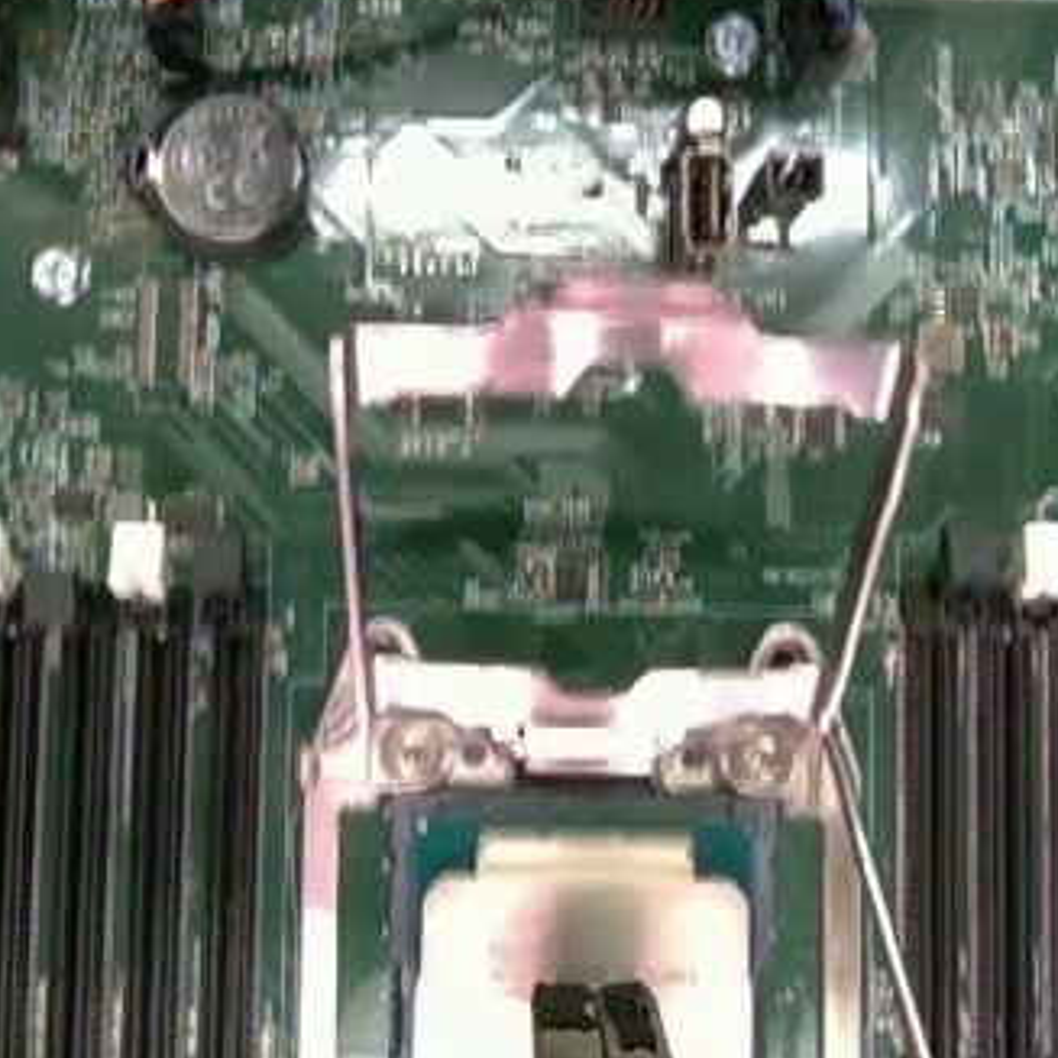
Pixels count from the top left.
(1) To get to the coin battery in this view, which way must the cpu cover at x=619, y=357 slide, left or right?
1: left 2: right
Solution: 1
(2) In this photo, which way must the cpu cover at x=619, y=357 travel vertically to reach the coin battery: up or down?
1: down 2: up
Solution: 2
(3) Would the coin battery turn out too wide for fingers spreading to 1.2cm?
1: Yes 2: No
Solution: 1
